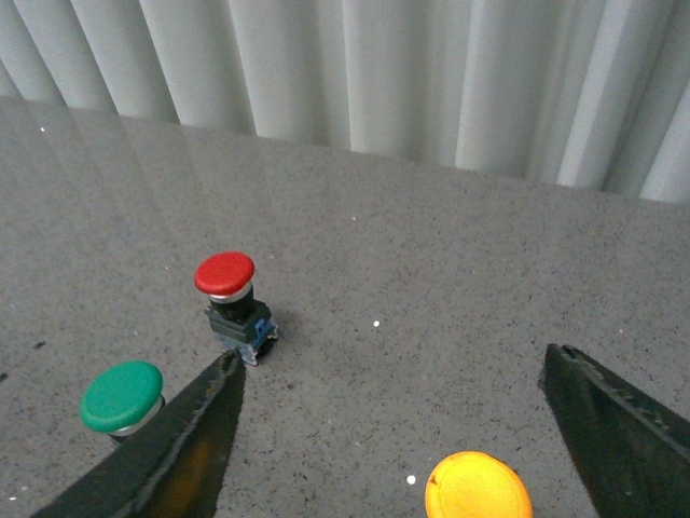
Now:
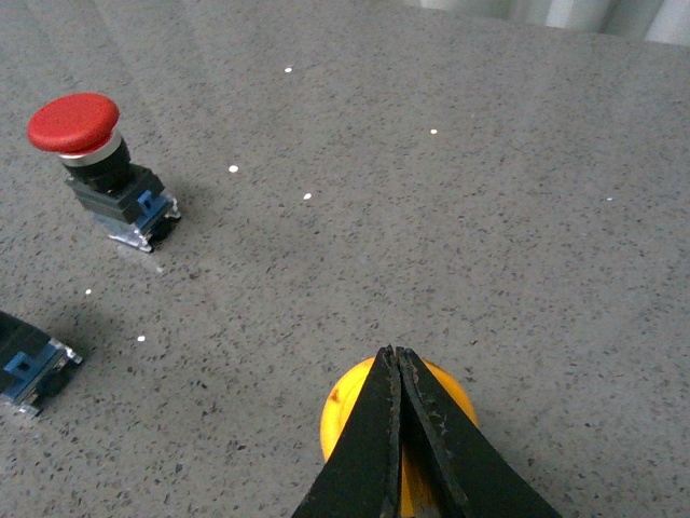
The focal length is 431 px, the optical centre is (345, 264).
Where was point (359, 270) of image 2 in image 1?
[422, 385]
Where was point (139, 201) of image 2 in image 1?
[256, 327]
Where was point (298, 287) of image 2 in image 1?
[374, 398]
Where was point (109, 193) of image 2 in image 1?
[238, 322]
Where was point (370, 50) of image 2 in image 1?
[417, 203]
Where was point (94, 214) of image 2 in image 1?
[217, 334]
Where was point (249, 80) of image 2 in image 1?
[323, 226]
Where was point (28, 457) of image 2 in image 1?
out of view
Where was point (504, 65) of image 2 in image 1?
[526, 217]
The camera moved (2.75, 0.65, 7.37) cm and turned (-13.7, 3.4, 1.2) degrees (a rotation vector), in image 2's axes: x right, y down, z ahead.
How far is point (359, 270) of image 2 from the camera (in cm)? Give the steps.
In image 1: (422, 385)
Lens distortion: small
Corrected for the turn = (422, 385) rotated by (13.7, -3.4, -1.2) degrees = (395, 277)
Parallax in x = 395 - 359 = 36 px
Pixels from centre = 395 - 345 = 50 px
Depth = (focal length * move right - pixels from centre * move ahead) / parallax = (431 * 2.75 - 50 * 7.37) / 36 = (1185.25 - 368.5) / 36 = 816.75 / 36 = 22.7 cm
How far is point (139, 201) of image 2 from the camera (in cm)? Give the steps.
In image 1: (256, 327)
Lens distortion: small
Corrected for the turn = (256, 327) rotated by (13.7, -3.4, -1.2) degrees = (230, 226)
Parallax in x = 230 - 139 = 91 px
Pixels from centre = 230 - 345 = -115 px
Depth = (focal length * move right - pixels from centre * move ahead) / parallax = (431 * 2.75 - (-115) * 7.37) / 91 = (1185.25 - (-847.55)) / 91 = 2032.8 / 91 = 22.3 cm
